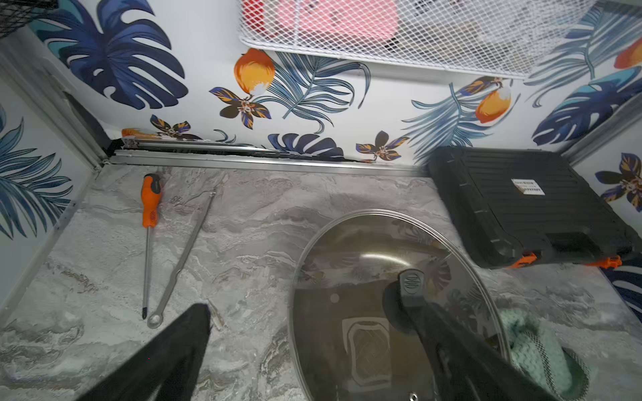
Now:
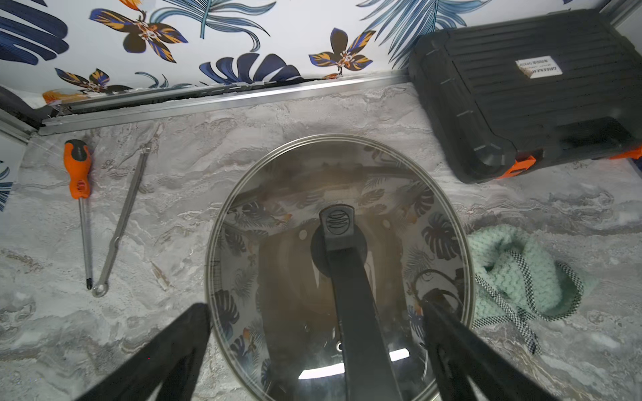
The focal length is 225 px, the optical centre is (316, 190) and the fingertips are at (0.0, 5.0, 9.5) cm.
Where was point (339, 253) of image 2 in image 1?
[416, 310]
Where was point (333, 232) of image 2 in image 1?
[407, 291]
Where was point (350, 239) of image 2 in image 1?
[420, 300]
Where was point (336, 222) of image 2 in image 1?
[410, 283]
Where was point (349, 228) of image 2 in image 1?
[419, 290]
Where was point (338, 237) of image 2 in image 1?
[411, 296]
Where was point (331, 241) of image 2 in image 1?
[407, 299]
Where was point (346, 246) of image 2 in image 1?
[418, 304]
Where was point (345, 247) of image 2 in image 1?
[417, 306]
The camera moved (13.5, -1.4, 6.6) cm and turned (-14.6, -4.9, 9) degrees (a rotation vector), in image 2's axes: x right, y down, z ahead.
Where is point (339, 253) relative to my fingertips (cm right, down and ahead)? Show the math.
Same point in image 1: (416, 310)
Lens distortion: small
Without the rotation = (416, 310) rotated by (14.6, 4.9, -9) degrees = (443, 230)
Shift in x = 443 - 339 = 104 px
Pixels from centre = 443 - 316 = 127 px
Depth = (focal length * move right - pixels from centre * move ahead) / shift = (225 * 13.5 - 127 * 6.6) / 104 = (3037.5 - 838.2) / 104 = 2199.3 / 104 = 21.1 cm
Right of the camera ≈ 2.2 cm
Down from the camera ≈ 5.6 cm
Offset = (right, down, depth) - fingertips = (2.2, 5.6, 21.1) - (0.0, 5.0, 9.5) = (2.2, 0.6, 11.6) cm
Between the fingers? no
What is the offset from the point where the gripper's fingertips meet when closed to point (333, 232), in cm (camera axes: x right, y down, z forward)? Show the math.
Same point in image 1: (407, 291)
Lens distortion: small
Without the rotation = (407, 291) rotated by (14.6, 4.9, -9) degrees = (433, 215)
Shift in x = 433 - 333 = 100 px
Pixels from centre = 433 - 316 = 117 px
Depth = (focal length * move right - pixels from centre * move ahead) / shift = (225 * 13.5 - 117 * 6.6) / 100 = (3037.5 - 772.2) / 100 = 2265.3 / 100 = 22.7 cm
Right of the camera ≈ 1.7 cm
Down from the camera ≈ 4.0 cm
Offset = (right, down, depth) - fingertips = (1.7, 4.0, 22.7) - (0.0, 5.0, 9.5) = (1.7, -1.0, 13.2) cm
Between the fingers? no
